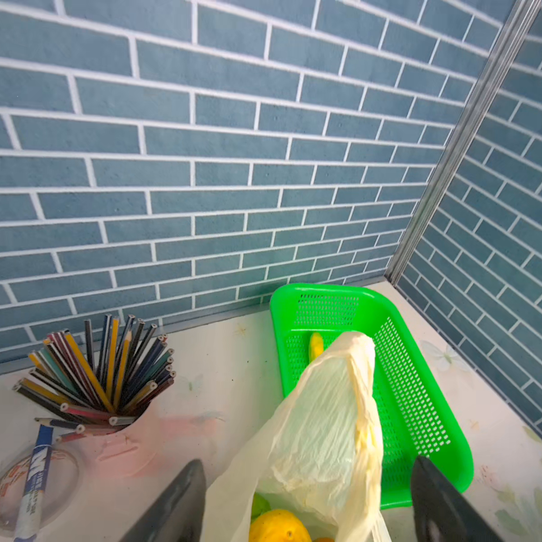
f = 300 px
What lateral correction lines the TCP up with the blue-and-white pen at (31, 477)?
310 mm to the left
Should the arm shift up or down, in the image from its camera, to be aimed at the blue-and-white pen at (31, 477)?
Down
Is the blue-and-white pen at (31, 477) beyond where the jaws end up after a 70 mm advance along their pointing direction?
Yes
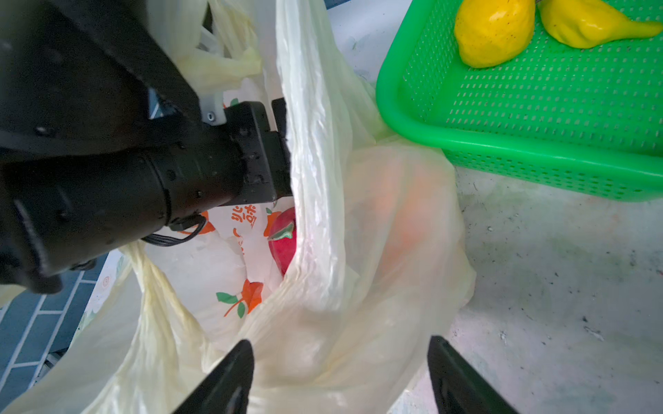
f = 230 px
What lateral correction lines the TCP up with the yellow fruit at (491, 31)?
154 mm to the right
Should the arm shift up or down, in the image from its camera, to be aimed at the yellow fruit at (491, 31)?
Up
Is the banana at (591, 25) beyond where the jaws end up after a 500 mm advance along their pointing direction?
No
